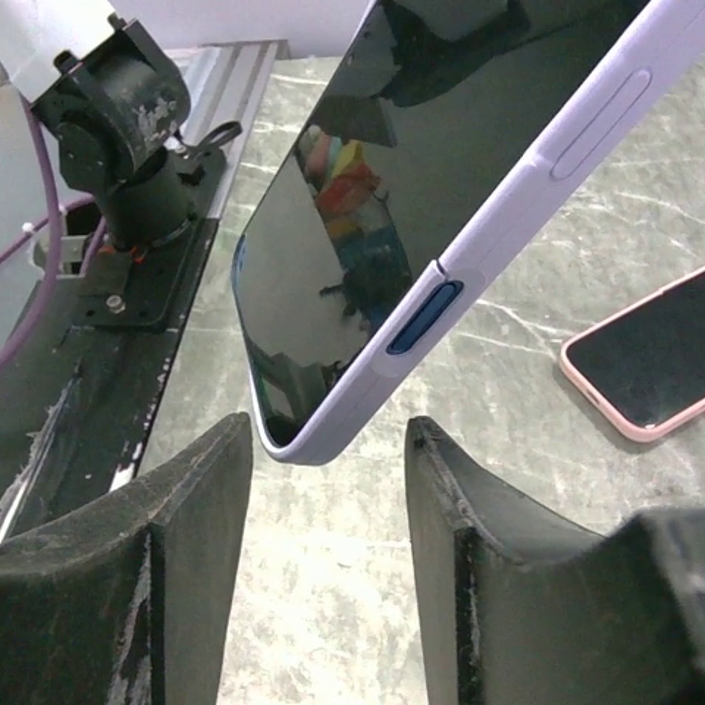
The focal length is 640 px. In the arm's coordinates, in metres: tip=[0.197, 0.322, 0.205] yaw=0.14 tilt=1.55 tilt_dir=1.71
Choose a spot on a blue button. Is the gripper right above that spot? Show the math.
Blue button: at (448, 290)
Going straight down, the gripper lands at: (329, 429)
Offset right in the picture ~ 0.026 m
Offset up in the picture ~ -0.006 m, after correcting for the viewing angle (in raw pixels, the point is above the landing spot)
Picture right, in the arm's axes = (cos(yaw), sin(yaw)) = (cos(0.14), sin(0.14)) = (0.990, 0.140)
Picture up, in the arm's axes = (-sin(yaw), cos(yaw)) = (-0.140, 0.990)
Move = offset right * picture right + offset up * picture up = 0.026 * (0.990, 0.140) + (-0.006) * (-0.140, 0.990) = (0.027, -0.002) m
Target = tip + move = (0.197, 0.322) + (0.027, -0.002) = (0.224, 0.320) m
Length of the move = sqrt(0.027**2 + (-0.002)**2) = 0.027 m
Lined up (within 0.02 m)? 0.027 >= 0.02, so no
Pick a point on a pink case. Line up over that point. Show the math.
Pink case: at (642, 434)
Going straight down, the gripper lands at: (329, 429)
Offset right in the picture ~ 0.143 m
Offset up in the picture ~ 0.101 m
Picture right, in the arm's axes = (cos(yaw), sin(yaw)) = (cos(0.14), sin(0.14)) = (0.990, 0.140)
Picture up, in the arm's axes = (-sin(yaw), cos(yaw)) = (-0.140, 0.990)
Move = offset right * picture right + offset up * picture up = 0.143 * (0.990, 0.140) + 0.101 * (-0.140, 0.990) = (0.127, 0.120) m
Target = tip + move = (0.197, 0.322) + (0.127, 0.120) = (0.324, 0.442) m
Length of the move = sqrt(0.127**2 + 0.120**2) = 0.175 m
Already lined up (within 0.02 m)? 0.175 >= 0.02, so no
